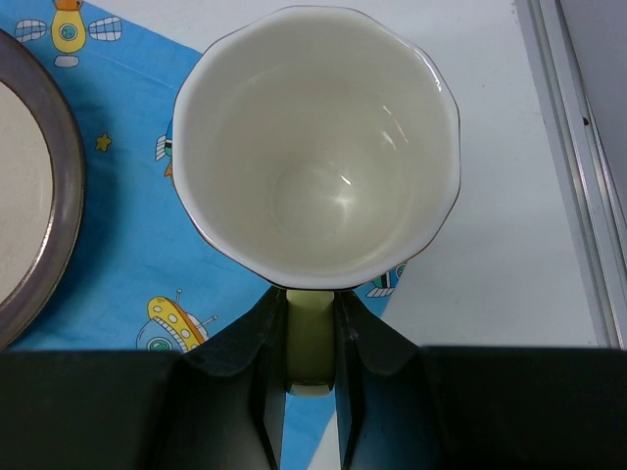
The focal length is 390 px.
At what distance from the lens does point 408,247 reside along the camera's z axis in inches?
4.19

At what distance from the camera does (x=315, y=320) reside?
0.389 feet

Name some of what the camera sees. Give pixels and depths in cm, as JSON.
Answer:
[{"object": "white mug", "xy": [313, 146], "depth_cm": 14.8}]

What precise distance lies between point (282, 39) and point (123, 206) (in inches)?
6.66

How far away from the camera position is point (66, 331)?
0.754 ft

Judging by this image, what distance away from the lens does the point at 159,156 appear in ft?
0.79

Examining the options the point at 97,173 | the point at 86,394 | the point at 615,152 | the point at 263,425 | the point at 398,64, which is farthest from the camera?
the point at 615,152

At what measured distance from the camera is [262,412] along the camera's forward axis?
0.07 metres

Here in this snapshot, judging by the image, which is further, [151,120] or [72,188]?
[151,120]

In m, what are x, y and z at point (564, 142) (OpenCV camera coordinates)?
(0.169, -0.060, 0.253)

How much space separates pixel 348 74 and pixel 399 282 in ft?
0.48

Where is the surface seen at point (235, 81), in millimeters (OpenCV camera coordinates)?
(-23, -46, 117)

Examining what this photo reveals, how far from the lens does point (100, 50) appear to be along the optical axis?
0.813 feet

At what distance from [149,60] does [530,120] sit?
249 millimetres

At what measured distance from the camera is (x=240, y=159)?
0.433 feet

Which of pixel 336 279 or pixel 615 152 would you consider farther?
pixel 615 152

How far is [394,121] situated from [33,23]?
0.26m

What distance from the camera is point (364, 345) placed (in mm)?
82
